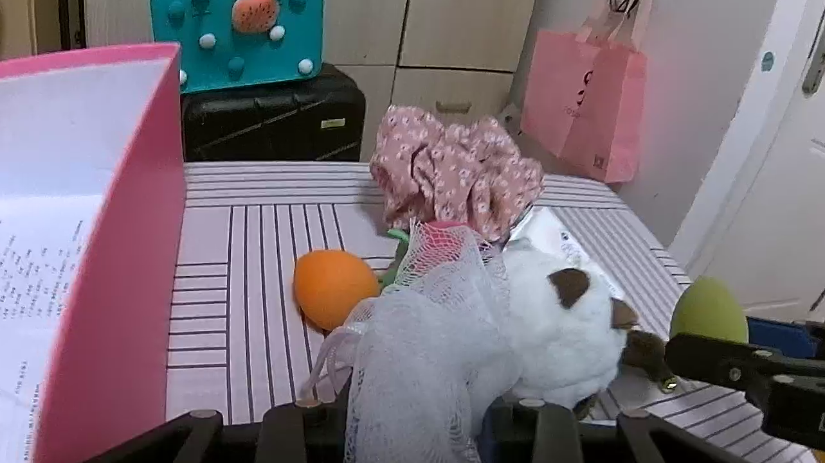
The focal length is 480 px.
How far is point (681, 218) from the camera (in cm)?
77.1
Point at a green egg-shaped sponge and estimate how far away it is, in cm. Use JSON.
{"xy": [707, 310], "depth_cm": 18.7}
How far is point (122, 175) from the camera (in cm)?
13.5
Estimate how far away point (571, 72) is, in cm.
90.1
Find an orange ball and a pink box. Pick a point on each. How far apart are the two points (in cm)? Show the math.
Orange ball: at (332, 281), depth ≈ 22.9 cm
Pink box: at (50, 136), depth ≈ 24.4 cm
Difference in the image plane ≈ 22.5 cm
Depth difference = 24.4 - 22.9 = 1.5 cm
Distance = √(difference in the image plane² + depth difference²) = √(22.5² + 1.5²) = 22.5 cm
